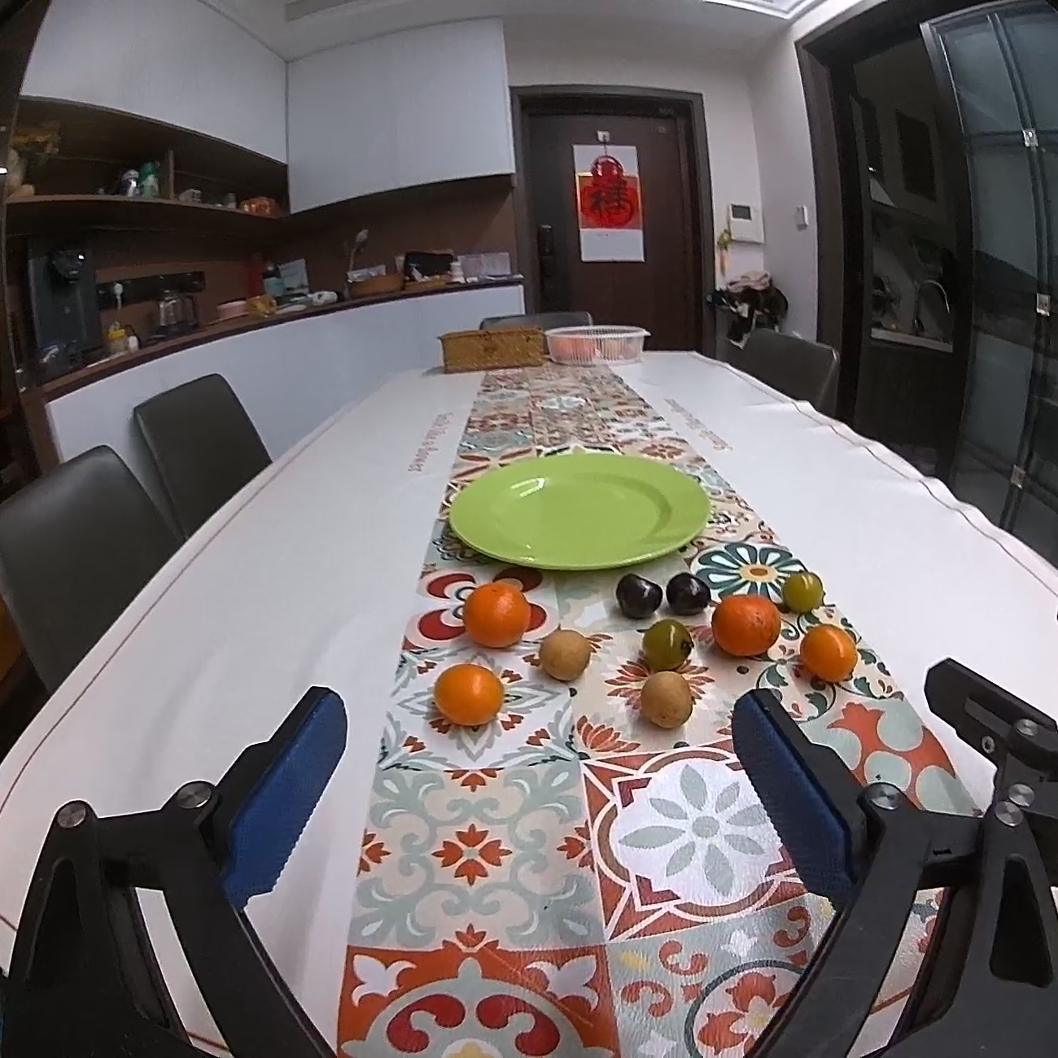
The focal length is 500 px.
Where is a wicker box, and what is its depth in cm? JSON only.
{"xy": [492, 349], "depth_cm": 116.8}
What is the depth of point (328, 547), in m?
0.426
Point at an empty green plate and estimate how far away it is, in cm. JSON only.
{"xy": [579, 509], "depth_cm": 44.1}
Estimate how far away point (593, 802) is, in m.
0.201
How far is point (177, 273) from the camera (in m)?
1.322
